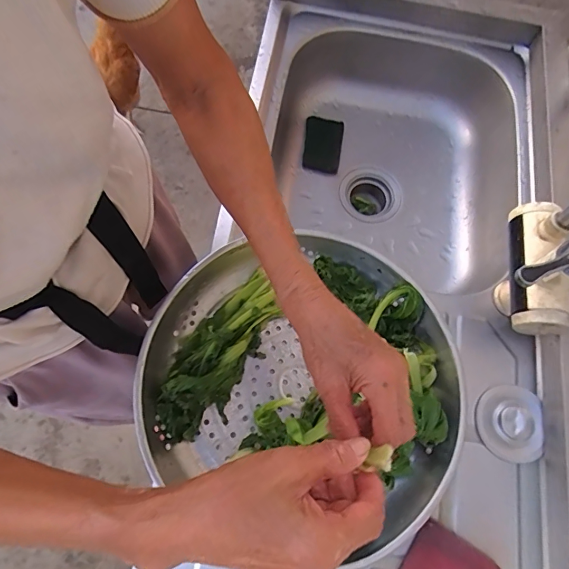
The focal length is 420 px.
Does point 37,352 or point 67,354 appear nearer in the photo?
point 37,352

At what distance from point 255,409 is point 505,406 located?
0.295 metres

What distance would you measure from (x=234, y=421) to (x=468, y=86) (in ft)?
2.164

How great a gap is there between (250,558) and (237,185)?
0.243m

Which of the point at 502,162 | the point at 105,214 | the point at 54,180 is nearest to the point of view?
the point at 54,180

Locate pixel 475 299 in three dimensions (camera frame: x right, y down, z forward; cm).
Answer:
(24.8, 2.0, 55.0)

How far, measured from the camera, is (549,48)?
2.084 feet

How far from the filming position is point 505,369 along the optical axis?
51.8cm

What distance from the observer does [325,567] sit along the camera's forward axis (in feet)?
0.650

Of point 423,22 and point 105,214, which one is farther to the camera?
point 423,22

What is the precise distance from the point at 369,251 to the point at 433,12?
43.9 cm

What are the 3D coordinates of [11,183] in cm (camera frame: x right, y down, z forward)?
(-15.8, -5.8, 24.4)

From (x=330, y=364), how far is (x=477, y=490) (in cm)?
32.3

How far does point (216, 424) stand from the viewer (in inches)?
18.18

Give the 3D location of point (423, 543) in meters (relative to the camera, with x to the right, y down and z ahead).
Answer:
(0.145, 0.271, 0.443)

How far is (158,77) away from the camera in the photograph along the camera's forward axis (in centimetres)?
32.8

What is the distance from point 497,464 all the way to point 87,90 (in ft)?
1.736

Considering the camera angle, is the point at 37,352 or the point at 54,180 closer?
the point at 54,180

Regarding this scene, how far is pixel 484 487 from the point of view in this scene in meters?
0.473

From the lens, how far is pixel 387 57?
0.733m

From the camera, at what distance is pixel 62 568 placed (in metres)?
1.037

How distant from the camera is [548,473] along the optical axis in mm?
475

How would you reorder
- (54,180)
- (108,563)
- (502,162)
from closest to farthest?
(54,180)
(502,162)
(108,563)
